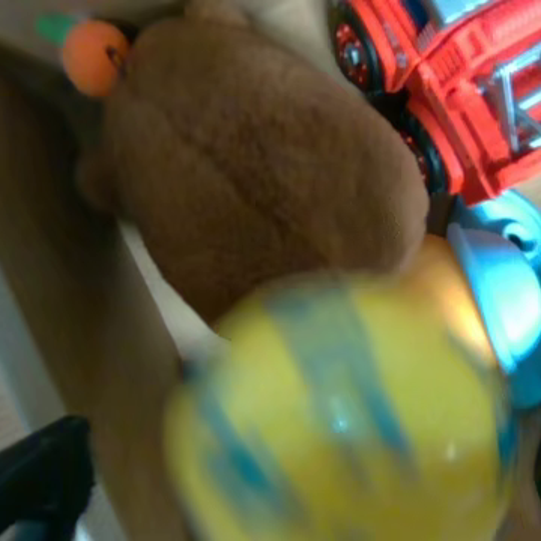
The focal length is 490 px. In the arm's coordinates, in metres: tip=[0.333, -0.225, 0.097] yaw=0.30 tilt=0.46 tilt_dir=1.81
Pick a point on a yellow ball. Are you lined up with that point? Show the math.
Yellow ball: at (341, 433)
Spot straight below the gripper: (302, 444)
Error right in the picture ≈ 0.007 m
Error up in the picture ≈ 0.005 m
Picture right, in the arm's axes = (cos(yaw), sin(yaw)) = (cos(0.30), sin(0.30)) = (0.955, 0.296)
Picture up, in the arm's axes = (-sin(yaw), cos(yaw)) = (-0.296, 0.955)
Move = error right × picture right + error up × picture up = 0.007 × (0.955, 0.296) + 0.005 × (-0.296, 0.955) = (0.005, 0.007) m
Goal = tip + move = (0.333, -0.225) + (0.005, 0.007) = (0.338, -0.218) m
Distance to move = √(0.005² + 0.007²) = 0.009 m
Lined up (within 0.02 m)? 0.009 < 0.02, so yes
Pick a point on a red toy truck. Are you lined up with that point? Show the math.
Red toy truck: at (511, 107)
Spot straight below the gripper: (302, 444)
Error right in the picture ≈ 0.058 m
Error up in the picture ≈ 0.080 m
Picture right, in the arm's axes = (cos(yaw), sin(yaw)) = (cos(0.30), sin(0.30)) = (0.955, 0.296)
Picture up, in the arm's axes = (-sin(yaw), cos(yaw)) = (-0.296, 0.955)
Move = error right × picture right + error up × picture up = 0.058 × (0.955, 0.296) + 0.080 × (-0.296, 0.955) = (0.032, 0.094) m
Goal = tip + move = (0.333, -0.225) + (0.032, 0.094) = (0.365, -0.131) m
Distance to move = √(0.032² + 0.094²) = 0.099 m
Lined up (within 0.02 m)? 0.099 ≥ 0.02, so no
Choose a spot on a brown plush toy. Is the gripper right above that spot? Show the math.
Brown plush toy: at (254, 167)
Spot straight below the gripper: (302, 444)
Error right in the picture ≈ -0.011 m
Error up in the picture ≈ 0.057 m
Picture right, in the arm's axes = (cos(yaw), sin(yaw)) = (cos(0.30), sin(0.30)) = (0.955, 0.296)
Picture up, in the arm's axes = (-sin(yaw), cos(yaw)) = (-0.296, 0.955)
Move = error right × picture right + error up × picture up = -0.011 × (0.955, 0.296) + 0.057 × (-0.296, 0.955) = (-0.027, 0.051) m
Goal = tip + move = (0.333, -0.225) + (-0.027, 0.051) = (0.306, -0.174) m
Distance to move = √((-0.027)² + 0.051²) = 0.058 m
Lined up (within 0.02 m)? 0.058 ≥ 0.02, so no
